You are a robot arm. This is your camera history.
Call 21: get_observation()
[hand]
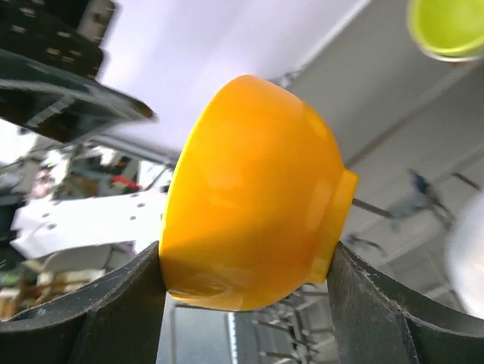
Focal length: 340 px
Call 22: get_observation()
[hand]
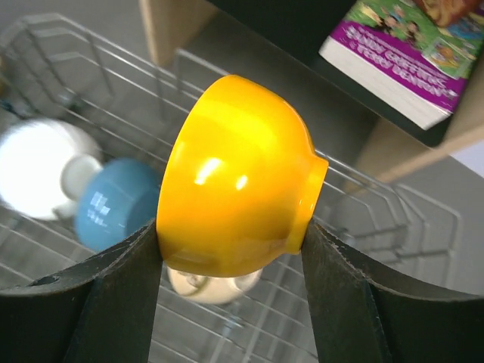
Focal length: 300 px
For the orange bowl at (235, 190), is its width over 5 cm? yes
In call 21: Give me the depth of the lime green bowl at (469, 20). 30.3 cm
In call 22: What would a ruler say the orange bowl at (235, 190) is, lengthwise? 9.1 cm
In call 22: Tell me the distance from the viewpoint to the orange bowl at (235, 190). 11.6 cm
